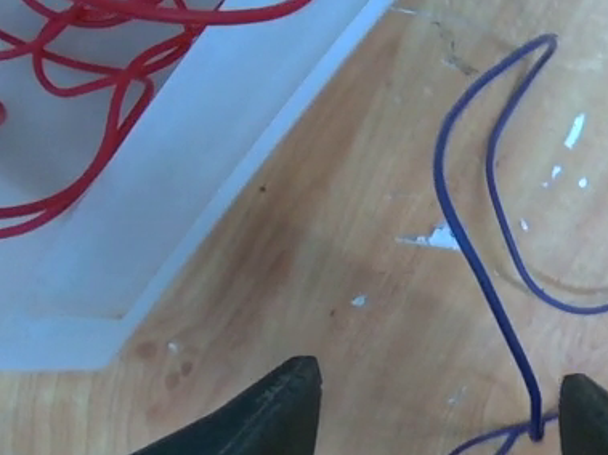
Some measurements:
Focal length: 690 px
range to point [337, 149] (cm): 17.3
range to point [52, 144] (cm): 17.3
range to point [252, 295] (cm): 18.7
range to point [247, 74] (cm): 13.1
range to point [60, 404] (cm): 20.1
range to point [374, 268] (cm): 18.1
